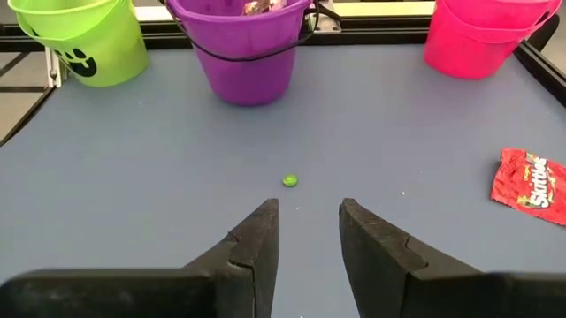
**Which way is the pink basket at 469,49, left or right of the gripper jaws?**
Right.

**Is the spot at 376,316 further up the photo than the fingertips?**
No.

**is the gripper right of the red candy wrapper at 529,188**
No.

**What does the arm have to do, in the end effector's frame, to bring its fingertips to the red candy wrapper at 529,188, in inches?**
9.4 in right, then 2.9 in down, then 6.5 in forward.

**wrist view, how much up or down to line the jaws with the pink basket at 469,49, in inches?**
2.4 in up.

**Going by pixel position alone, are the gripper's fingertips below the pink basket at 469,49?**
Yes.

